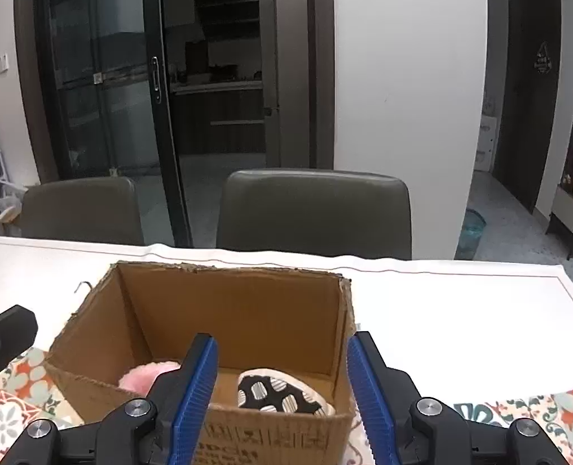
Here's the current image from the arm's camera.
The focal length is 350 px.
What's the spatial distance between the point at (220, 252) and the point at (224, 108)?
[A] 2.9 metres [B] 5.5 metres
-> [A] 2.9 metres
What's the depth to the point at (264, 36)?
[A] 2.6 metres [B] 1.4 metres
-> [B] 1.4 metres
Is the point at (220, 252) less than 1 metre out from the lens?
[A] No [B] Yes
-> [B] Yes
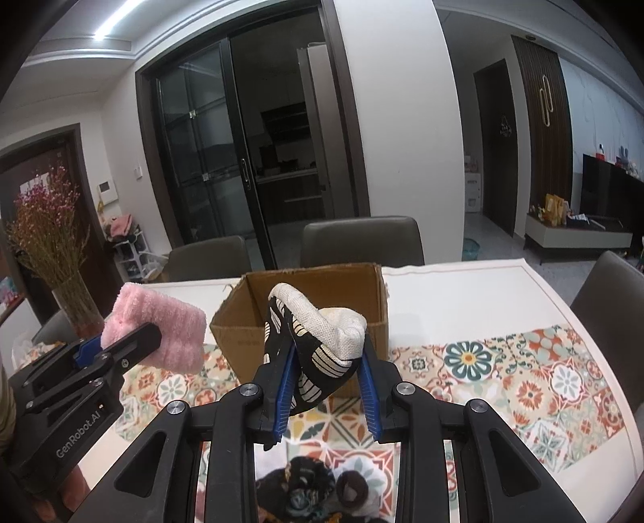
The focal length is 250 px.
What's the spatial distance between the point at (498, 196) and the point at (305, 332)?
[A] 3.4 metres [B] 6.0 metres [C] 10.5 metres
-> [A] 3.4 metres
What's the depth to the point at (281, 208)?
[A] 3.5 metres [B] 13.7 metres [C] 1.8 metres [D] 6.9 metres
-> [A] 3.5 metres
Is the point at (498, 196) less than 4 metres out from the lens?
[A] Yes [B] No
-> [A] Yes
